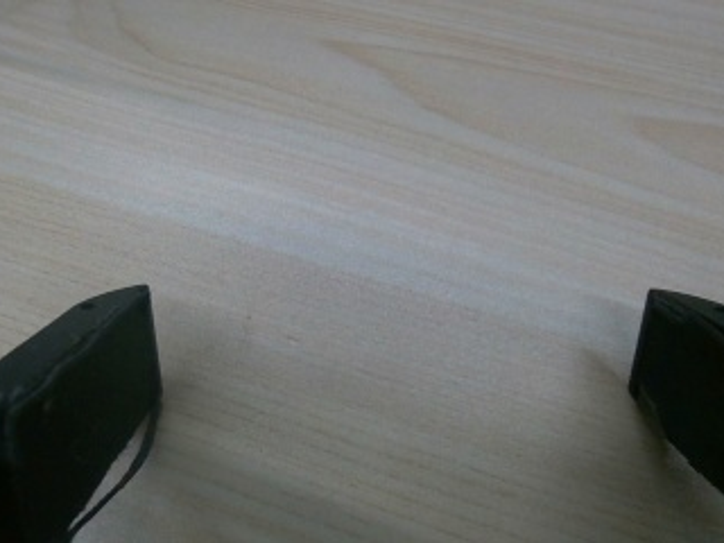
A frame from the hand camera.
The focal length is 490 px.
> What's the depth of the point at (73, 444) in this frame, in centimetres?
6.0 centimetres.
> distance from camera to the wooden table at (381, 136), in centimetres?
The depth is 12.8 centimetres.
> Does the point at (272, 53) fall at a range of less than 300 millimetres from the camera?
Yes.
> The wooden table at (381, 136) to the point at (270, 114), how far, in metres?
Best guess: 0.031 metres.
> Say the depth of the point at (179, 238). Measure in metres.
Somewhere near 0.113 metres.
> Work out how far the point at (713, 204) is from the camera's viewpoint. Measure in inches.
Roughly 4.7 inches from the viewpoint.
